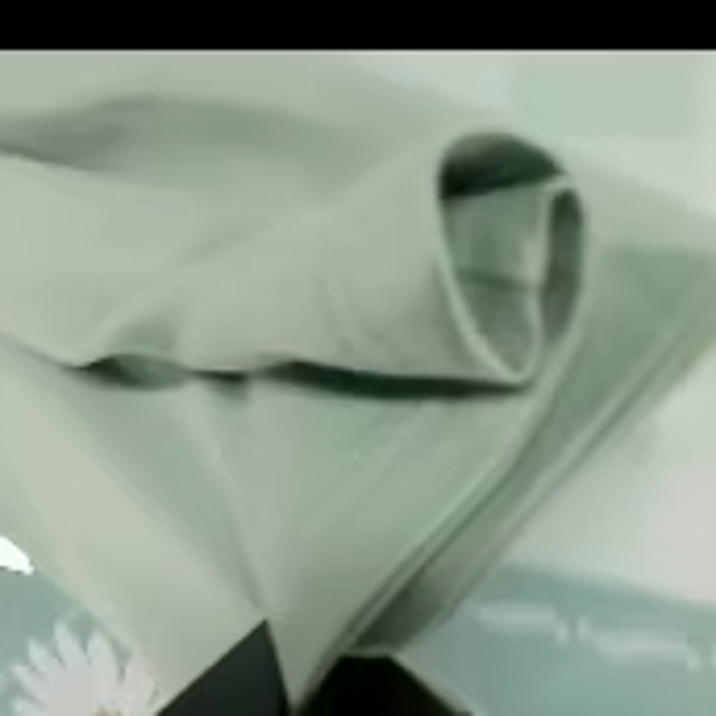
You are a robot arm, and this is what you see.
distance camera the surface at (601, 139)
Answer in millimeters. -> 224 mm
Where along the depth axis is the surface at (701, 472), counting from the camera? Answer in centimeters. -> 24.0 cm
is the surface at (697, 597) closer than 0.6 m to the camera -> yes
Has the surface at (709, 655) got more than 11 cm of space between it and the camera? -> yes
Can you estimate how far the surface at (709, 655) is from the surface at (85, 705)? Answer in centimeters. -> 27.1 cm
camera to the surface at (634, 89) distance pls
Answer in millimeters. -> 218 mm
